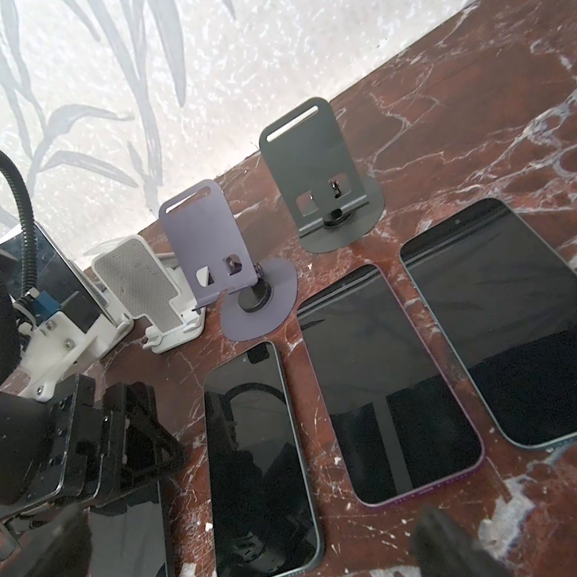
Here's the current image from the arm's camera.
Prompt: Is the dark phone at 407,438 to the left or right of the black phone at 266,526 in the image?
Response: right

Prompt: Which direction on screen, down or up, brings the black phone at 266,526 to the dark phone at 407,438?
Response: up

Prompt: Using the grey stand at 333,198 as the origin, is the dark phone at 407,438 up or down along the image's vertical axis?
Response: down

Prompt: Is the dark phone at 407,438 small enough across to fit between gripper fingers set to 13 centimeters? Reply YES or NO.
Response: YES

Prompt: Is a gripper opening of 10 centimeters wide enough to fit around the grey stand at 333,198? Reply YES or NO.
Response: YES

